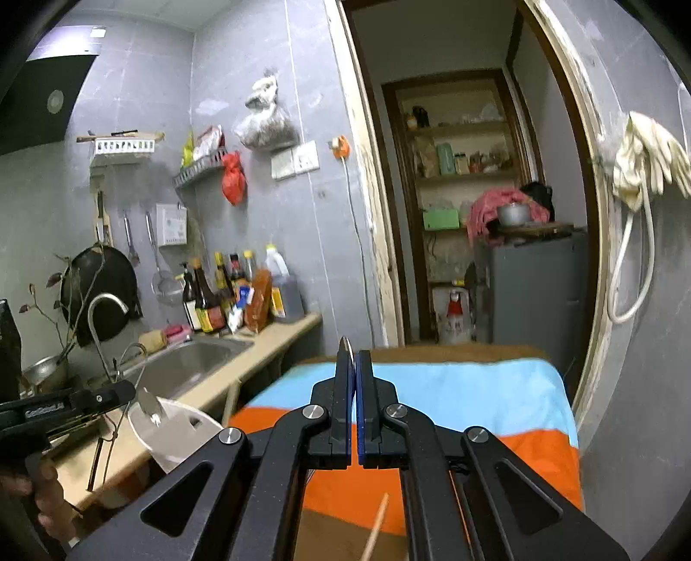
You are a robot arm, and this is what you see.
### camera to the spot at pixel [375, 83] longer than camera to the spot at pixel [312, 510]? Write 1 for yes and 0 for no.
1

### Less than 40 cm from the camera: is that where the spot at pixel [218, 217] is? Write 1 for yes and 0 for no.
0

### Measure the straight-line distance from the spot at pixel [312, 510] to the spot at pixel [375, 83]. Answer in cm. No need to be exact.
234

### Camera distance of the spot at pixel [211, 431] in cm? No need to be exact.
23

